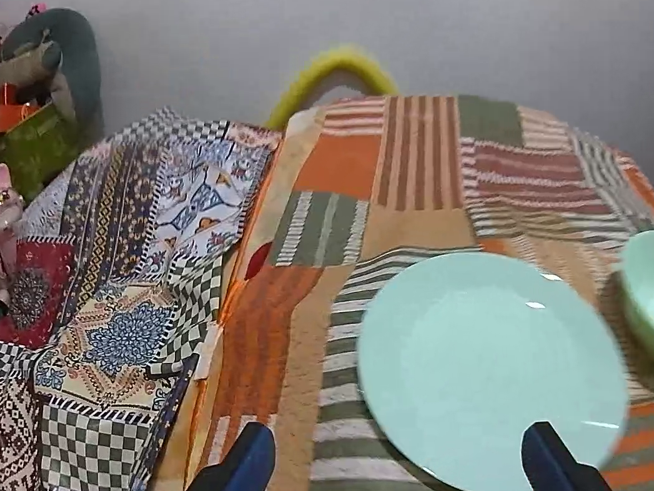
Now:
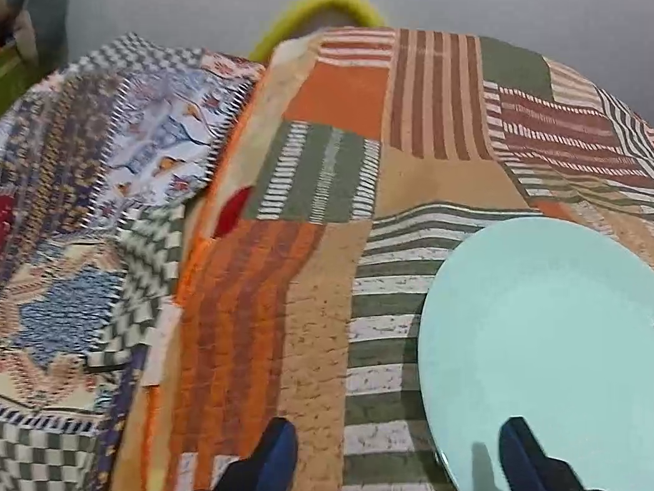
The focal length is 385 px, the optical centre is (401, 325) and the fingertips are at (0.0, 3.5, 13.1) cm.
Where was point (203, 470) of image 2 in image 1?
[233, 426]
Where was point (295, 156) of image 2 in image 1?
[303, 217]
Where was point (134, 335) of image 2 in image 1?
[187, 350]
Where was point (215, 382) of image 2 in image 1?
[244, 373]
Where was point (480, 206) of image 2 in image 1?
[436, 247]
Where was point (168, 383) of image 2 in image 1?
[212, 376]
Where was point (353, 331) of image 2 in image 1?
[329, 335]
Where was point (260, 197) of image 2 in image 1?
[278, 250]
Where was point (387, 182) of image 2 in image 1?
[372, 234]
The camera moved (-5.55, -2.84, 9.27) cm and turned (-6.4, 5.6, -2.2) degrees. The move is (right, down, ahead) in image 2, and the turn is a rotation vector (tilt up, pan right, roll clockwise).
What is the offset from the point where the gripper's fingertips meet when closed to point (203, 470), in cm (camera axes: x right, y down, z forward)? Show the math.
Match in image 1: (233, 426)
Lens distortion: too large to triangulate
Depth: about 15.5 cm
Right of the camera: about -9.3 cm
Down from the camera: about 6.9 cm
Offset = (right, down, depth) - fingertips = (-9.3, 6.9, 15.5) - (0.0, 3.5, 13.1) = (-9.3, 3.4, 2.4) cm
If I closed now, would that point be between the fingertips? no
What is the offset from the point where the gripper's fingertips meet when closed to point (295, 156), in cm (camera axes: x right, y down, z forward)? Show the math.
Match in image 1: (303, 217)
Lens distortion: too large to triangulate
Depth: about 30.1 cm
Right of the camera: about -9.1 cm
Down from the camera: about -14.6 cm
Offset = (right, down, depth) - fingertips = (-9.1, -14.6, 30.1) - (0.0, 3.5, 13.1) = (-9.1, -18.1, 17.0) cm
If I closed now, would that point be between the fingertips? no
